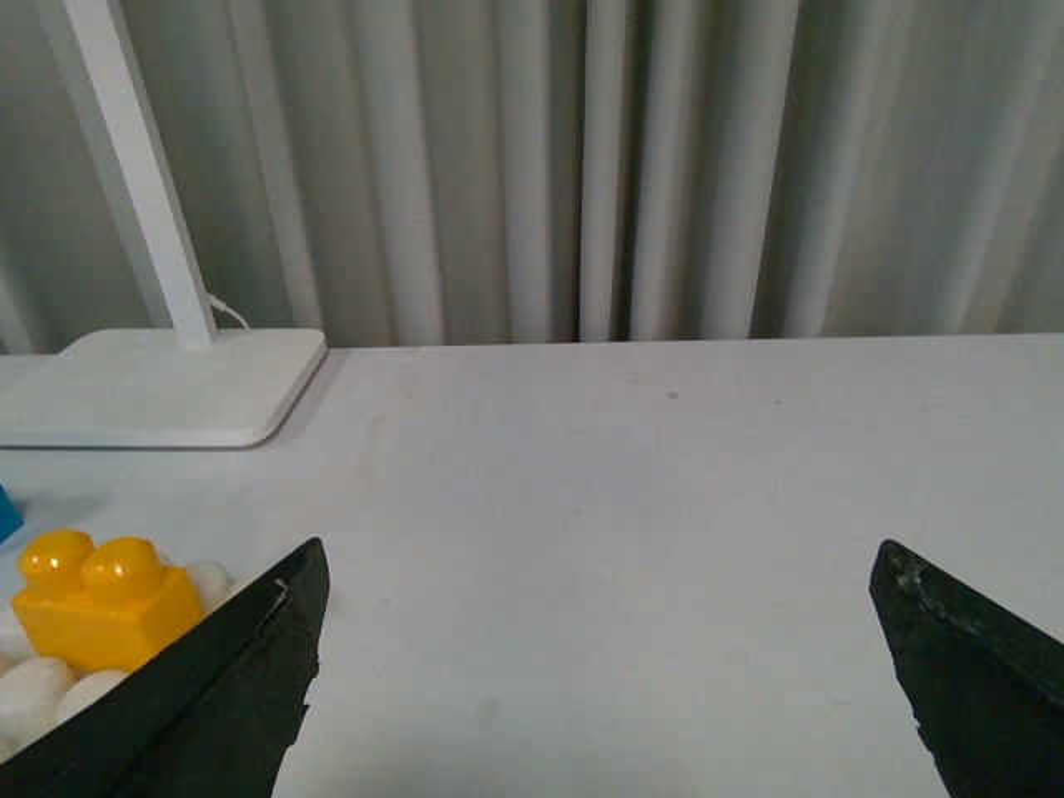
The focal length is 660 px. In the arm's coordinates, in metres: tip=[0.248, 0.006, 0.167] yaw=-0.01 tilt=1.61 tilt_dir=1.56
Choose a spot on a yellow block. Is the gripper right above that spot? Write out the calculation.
Yellow block: pixel (102, 607)
Where the gripper would land: below the image
Offset right in the image ~ -0.171 m
Offset up in the image ~ 0.104 m
Image right, in the arm's axes = (cos(yaw), sin(yaw)) = (cos(-0.01), sin(-0.01)) = (1.000, -0.010)
Image up, in the arm's axes = (-sin(yaw), cos(yaw)) = (0.010, 1.000)
Move = offset right * image right + offset up * image up = -0.171 * (1.000, -0.010) + 0.104 * (0.010, 1.000) = (-0.170, 0.106) m
New position = tip + move = (0.248, 0.006) + (-0.170, 0.106) = (0.078, 0.112) m
Distance to move = sqrt((-0.170)**2 + 0.106**2) = 0.200 m
Lined up (within 0.02 m)? 0.200 >= 0.02, so no
